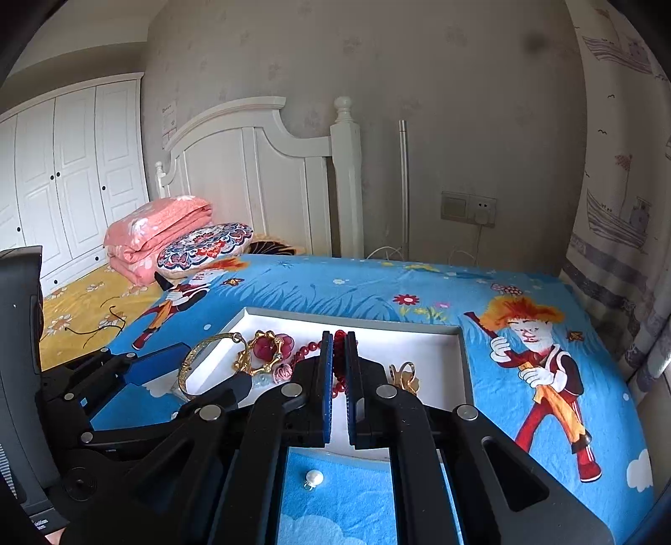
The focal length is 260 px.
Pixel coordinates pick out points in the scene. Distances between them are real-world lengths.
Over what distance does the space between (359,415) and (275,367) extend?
0.719ft

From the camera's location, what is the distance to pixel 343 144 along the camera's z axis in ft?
2.408

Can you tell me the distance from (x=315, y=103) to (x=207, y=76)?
79.6cm

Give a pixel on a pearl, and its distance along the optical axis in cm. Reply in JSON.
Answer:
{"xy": [315, 477], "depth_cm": 16.1}

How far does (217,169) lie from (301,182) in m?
0.533

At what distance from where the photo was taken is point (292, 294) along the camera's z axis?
1.459 ft

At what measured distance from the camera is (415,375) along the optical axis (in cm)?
26.0

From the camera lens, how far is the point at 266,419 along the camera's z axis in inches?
2.50

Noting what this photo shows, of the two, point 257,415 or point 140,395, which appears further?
point 140,395

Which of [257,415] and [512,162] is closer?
[257,415]

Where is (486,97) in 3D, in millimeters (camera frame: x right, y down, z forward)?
(429, -519, 519)

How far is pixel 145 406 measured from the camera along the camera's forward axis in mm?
224

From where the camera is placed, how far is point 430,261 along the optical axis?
0.831 meters

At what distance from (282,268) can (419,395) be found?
1.230 ft

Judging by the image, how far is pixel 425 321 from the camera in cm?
35.1

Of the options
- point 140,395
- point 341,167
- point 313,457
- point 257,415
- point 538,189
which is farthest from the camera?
point 341,167

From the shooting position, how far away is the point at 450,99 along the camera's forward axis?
579 mm

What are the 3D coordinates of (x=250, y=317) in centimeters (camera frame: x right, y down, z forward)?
(-12.6, 5.8, 35.7)
